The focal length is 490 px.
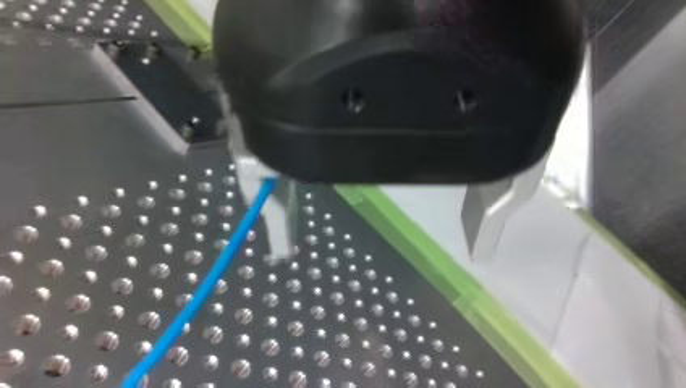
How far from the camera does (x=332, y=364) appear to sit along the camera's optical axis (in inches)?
9.85

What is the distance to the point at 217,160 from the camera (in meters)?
0.313

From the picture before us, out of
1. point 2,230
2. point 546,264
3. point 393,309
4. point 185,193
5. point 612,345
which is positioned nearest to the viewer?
point 2,230

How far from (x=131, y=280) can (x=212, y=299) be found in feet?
0.124

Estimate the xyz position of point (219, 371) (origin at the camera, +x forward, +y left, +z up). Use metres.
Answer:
(0.215, 0.056, -0.071)

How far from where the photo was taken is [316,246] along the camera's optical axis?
30.6cm

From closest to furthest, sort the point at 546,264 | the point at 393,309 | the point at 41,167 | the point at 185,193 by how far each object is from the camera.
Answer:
the point at 41,167
the point at 185,193
the point at 393,309
the point at 546,264

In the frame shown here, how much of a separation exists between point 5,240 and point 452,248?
0.299 m

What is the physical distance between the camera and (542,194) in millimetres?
612

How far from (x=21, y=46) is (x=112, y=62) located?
0.163 feet

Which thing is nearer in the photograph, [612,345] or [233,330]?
[233,330]

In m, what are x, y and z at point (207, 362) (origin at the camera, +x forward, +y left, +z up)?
(0.215, 0.061, -0.067)

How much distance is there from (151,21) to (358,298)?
0.889ft

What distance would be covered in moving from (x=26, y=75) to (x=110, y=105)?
1.76 inches

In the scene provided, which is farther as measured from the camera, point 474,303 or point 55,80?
point 474,303

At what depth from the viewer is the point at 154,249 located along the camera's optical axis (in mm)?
240

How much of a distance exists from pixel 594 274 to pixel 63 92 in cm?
50.7

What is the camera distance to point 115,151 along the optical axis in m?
0.272

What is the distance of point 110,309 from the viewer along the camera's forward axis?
0.681 feet

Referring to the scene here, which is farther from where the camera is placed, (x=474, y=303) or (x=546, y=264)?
(x=546, y=264)

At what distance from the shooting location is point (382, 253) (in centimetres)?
34.1

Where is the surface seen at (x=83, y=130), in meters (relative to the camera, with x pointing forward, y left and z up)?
(0.269, 0.145, 0.043)

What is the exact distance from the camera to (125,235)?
23.7 centimetres
